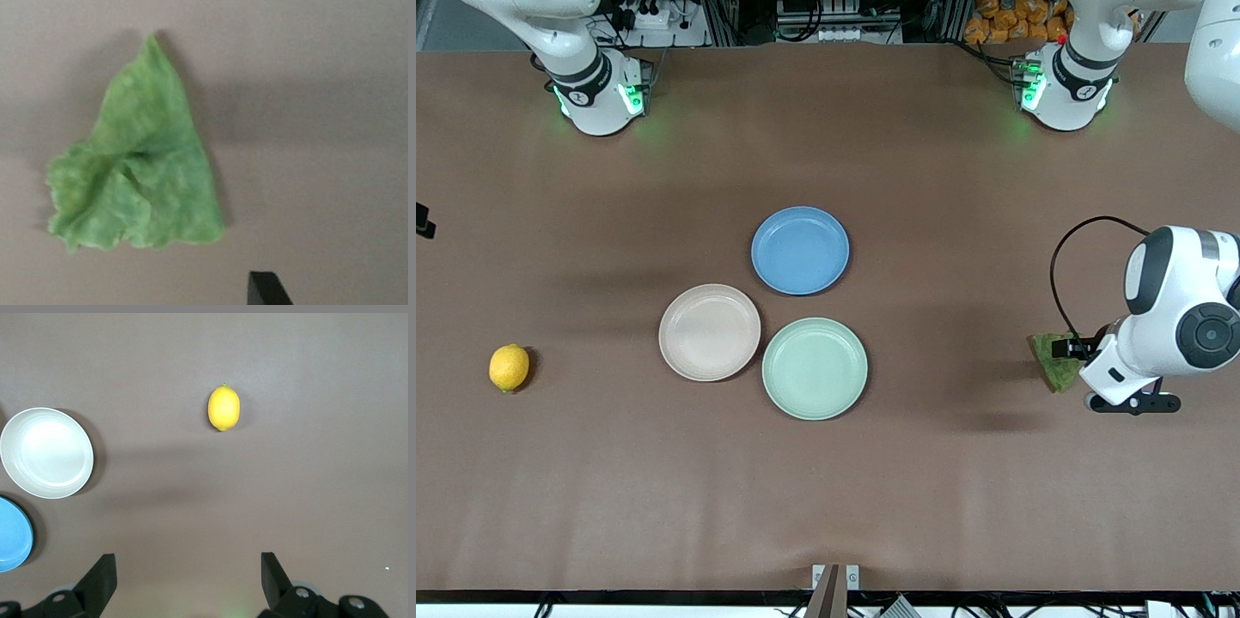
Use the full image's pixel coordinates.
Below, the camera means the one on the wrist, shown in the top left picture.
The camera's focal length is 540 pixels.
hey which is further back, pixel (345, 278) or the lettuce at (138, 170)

Farther: pixel (345, 278)

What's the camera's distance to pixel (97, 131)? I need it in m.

It's 0.28 m away.

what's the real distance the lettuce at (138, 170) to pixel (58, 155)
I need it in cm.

roughly 4 cm

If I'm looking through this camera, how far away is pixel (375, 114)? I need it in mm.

Looks like 284 mm.

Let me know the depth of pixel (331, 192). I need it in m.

Depth: 0.30 m.

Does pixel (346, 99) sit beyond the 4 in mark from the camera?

Yes.

